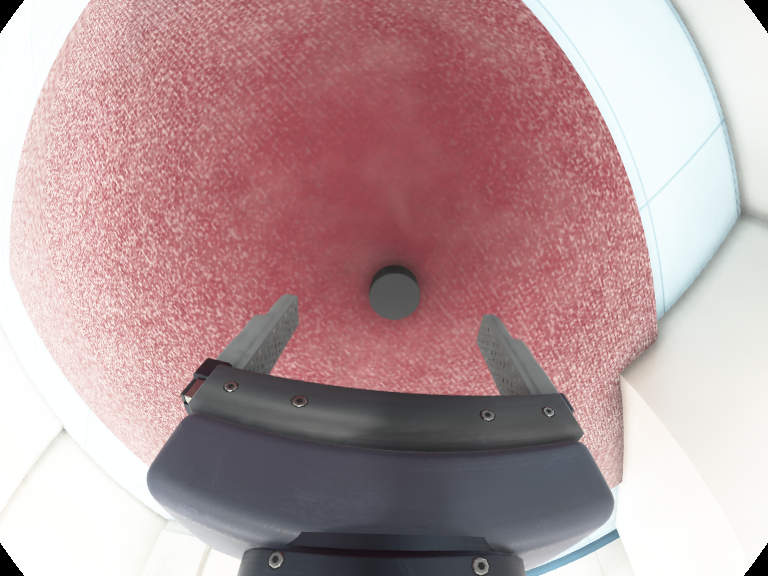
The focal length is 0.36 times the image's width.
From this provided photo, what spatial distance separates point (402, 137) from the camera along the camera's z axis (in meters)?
0.180

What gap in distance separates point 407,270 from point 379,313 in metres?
0.039

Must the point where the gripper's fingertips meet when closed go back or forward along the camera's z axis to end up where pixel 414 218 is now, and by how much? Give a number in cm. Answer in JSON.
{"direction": "forward", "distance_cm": 3.9}

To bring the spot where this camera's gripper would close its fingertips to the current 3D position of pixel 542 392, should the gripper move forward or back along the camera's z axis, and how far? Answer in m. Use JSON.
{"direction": "back", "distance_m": 0.071}

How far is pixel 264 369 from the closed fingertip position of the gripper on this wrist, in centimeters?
7.8

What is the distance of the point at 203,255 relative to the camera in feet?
0.705

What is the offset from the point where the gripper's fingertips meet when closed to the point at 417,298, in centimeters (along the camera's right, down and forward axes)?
(2.1, -1.1, 4.2)

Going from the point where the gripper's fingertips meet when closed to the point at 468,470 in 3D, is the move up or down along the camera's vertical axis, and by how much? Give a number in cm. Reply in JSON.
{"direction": "down", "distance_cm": 2.1}

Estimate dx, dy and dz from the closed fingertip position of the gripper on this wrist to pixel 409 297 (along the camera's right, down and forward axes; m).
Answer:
(0.015, -0.012, 0.041)

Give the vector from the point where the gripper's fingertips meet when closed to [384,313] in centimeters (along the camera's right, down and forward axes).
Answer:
(-0.3, 0.0, 4.7)

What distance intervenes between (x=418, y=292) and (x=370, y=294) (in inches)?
1.39

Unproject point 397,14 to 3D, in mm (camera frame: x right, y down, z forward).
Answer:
(10, -209, 139)

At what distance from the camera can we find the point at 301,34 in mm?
145

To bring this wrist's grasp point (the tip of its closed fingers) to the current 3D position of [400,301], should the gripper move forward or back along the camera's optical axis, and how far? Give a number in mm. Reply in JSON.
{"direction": "forward", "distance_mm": 43}

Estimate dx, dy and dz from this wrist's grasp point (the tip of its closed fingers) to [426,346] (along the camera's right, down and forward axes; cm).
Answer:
(3.5, 3.3, 8.1)

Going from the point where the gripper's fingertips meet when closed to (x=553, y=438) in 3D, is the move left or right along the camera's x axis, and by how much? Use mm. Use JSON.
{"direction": "right", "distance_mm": 42}

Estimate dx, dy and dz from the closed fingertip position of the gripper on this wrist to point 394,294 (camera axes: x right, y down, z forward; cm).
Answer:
(0.4, -1.4, 4.1)

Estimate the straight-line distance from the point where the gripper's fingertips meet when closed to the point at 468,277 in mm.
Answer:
90

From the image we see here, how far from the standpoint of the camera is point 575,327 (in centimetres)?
23.5

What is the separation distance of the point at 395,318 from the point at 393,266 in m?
0.040
